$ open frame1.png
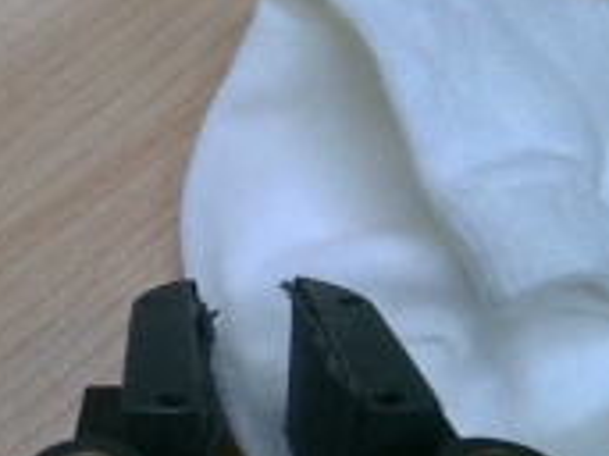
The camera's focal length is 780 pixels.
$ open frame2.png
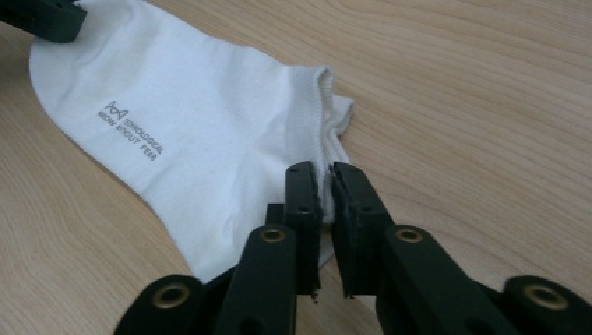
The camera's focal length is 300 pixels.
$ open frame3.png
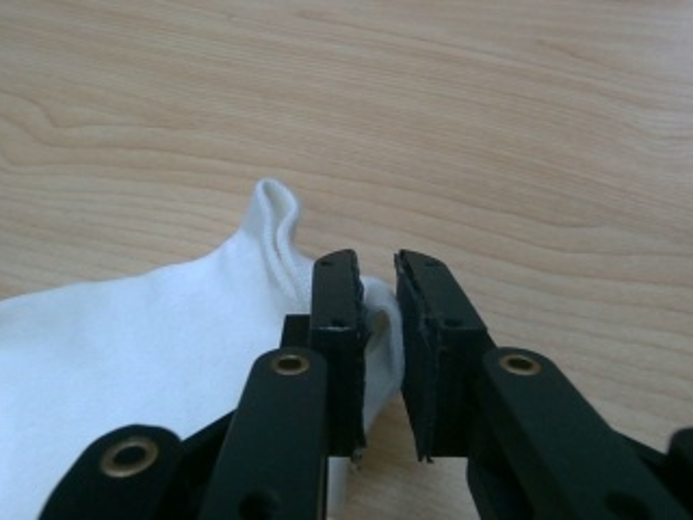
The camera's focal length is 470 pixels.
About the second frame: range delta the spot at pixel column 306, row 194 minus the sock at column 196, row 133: -4.1cm.
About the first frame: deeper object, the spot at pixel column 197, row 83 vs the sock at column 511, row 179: The spot at pixel column 197, row 83.
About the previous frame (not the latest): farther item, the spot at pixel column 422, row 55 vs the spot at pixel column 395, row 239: The spot at pixel column 422, row 55.
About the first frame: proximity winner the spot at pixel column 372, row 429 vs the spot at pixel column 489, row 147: The spot at pixel column 372, row 429.
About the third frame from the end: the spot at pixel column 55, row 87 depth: 13.6cm.
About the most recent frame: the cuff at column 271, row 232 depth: 14.6cm.
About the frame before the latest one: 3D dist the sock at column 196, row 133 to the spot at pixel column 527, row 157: 13.5cm.
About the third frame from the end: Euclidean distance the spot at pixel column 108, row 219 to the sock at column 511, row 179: 6.1cm.
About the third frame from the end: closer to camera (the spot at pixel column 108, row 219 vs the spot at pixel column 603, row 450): The spot at pixel column 603, row 450.
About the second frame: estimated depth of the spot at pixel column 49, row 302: 11.6cm.
